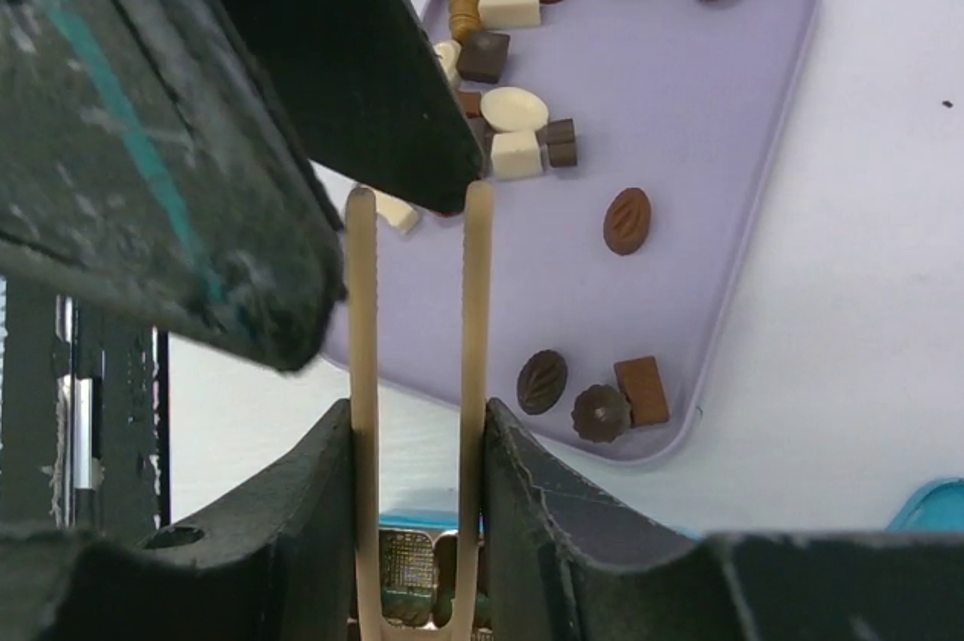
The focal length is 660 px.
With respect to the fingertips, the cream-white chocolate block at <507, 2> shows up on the right side of the frame.
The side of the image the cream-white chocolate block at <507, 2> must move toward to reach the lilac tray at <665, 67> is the right.
